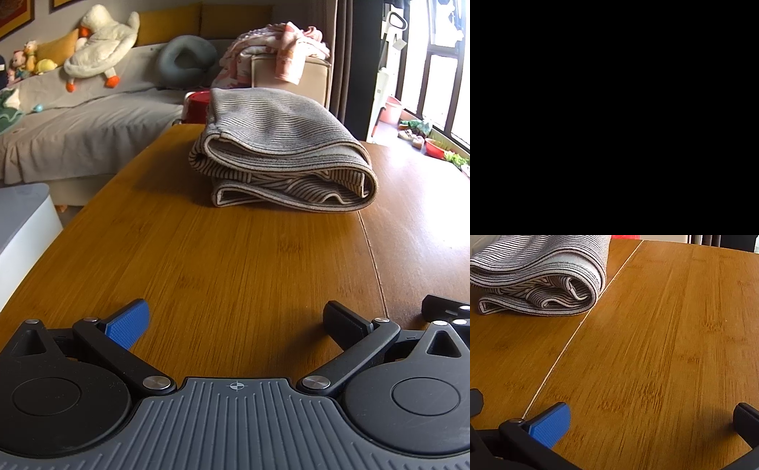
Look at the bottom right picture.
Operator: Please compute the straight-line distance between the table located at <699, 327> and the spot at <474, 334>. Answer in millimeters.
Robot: ~231 mm
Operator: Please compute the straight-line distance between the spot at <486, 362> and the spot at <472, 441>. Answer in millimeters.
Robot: ~156 mm
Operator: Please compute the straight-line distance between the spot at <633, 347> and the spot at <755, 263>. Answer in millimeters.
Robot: ~261 mm
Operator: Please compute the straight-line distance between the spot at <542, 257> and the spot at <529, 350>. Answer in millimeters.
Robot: ~91 mm
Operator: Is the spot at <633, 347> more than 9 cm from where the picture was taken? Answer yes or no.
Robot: yes
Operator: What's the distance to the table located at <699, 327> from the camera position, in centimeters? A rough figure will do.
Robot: ~21 cm
